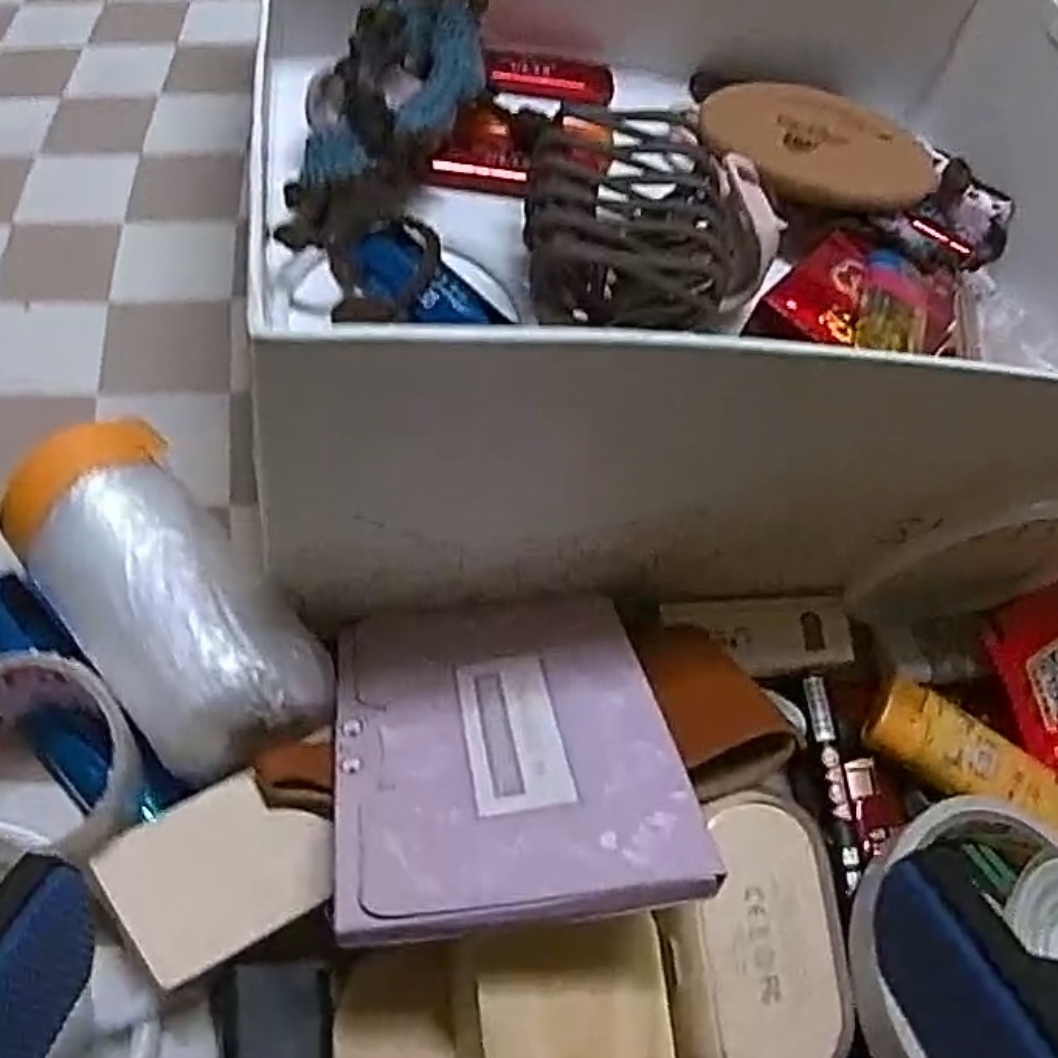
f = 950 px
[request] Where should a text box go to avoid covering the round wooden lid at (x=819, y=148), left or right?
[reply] left
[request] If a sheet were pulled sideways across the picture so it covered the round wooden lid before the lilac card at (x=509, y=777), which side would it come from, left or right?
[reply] right
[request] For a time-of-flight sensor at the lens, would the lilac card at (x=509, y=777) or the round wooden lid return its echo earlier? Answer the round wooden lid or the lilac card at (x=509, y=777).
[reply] the lilac card
